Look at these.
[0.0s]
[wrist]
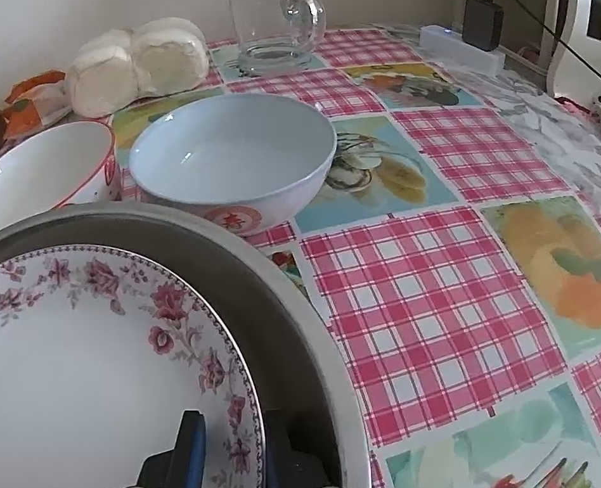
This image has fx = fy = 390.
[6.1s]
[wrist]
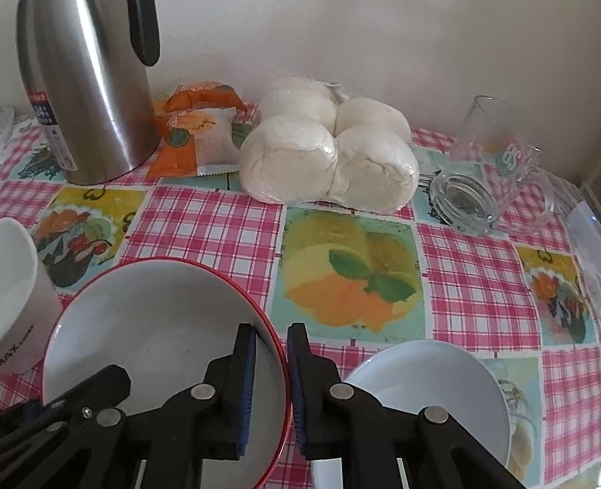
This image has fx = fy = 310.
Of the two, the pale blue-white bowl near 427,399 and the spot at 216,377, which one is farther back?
I'd go with the pale blue-white bowl near 427,399.

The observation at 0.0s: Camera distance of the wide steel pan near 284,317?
12.2 cm, roughly.

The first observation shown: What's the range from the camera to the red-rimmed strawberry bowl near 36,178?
About 23.3 cm.

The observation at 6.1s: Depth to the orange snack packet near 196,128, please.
It's roughly 25.6 cm from the lens.

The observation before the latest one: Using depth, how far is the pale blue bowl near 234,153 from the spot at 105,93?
~20.6 cm

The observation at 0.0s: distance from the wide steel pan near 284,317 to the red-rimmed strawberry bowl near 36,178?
I get 22.7 cm.

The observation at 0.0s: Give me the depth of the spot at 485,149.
Roughly 30.1 cm.

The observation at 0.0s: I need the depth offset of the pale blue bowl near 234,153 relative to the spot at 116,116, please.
My estimate is -11.0 cm.

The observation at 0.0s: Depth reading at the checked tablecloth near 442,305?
Estimated at 19.7 cm.

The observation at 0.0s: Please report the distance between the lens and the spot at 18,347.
Maybe 13.7 cm.

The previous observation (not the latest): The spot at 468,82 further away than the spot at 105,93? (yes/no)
Yes.

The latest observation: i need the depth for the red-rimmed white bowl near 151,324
Estimated at 14.7 cm.

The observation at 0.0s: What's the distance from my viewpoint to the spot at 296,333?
The camera is 11.8 cm from the spot at 296,333.

